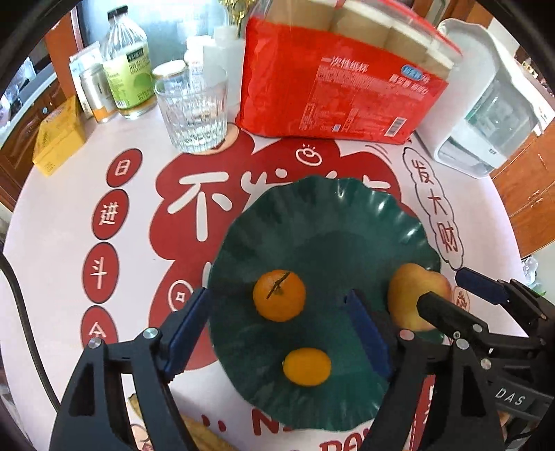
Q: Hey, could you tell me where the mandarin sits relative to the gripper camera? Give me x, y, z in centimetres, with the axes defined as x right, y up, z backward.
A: (0.2, -4.3, -14.7)
